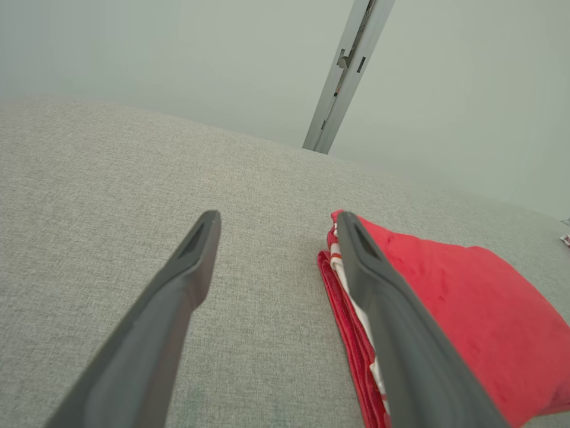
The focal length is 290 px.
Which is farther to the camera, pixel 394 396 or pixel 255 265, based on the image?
pixel 255 265

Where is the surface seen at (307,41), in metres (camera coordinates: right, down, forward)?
(0.050, -0.381, 0.627)

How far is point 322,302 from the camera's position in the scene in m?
0.226

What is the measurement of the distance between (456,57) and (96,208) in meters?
0.809

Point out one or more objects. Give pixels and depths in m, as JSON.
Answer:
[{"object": "garment", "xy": [471, 309], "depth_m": 0.225}]

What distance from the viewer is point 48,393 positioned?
13.6 centimetres

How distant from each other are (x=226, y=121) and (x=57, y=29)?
15.89 inches

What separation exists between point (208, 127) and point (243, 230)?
240 millimetres

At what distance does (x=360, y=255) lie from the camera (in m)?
0.084

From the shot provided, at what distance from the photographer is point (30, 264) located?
0.580 ft

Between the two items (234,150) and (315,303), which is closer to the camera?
(315,303)

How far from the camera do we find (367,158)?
2.682 ft

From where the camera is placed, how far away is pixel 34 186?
22.7 centimetres

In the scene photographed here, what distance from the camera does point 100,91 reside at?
0.638m

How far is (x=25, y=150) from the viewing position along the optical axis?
26.0 centimetres

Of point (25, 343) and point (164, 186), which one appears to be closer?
point (25, 343)

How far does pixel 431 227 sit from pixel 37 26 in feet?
2.741

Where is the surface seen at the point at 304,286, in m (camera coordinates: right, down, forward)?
(0.015, 0.057, 0.232)
